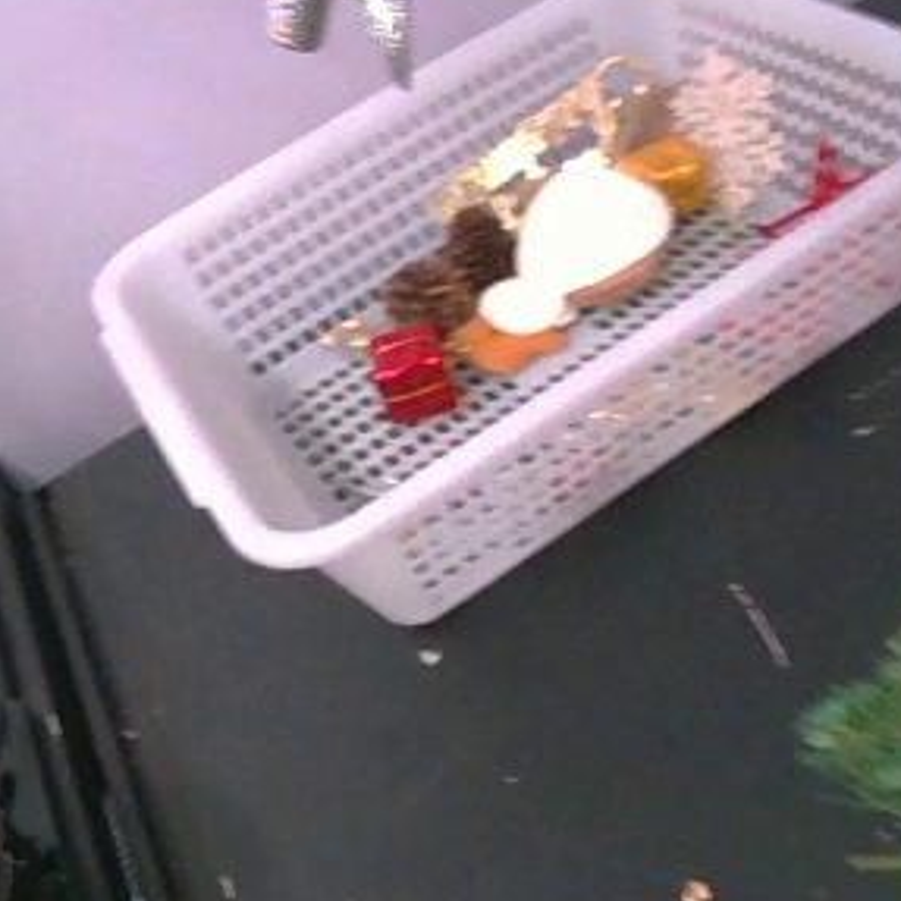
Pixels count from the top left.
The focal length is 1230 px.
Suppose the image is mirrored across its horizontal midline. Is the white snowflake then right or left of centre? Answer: right
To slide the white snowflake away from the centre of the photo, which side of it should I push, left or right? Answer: left
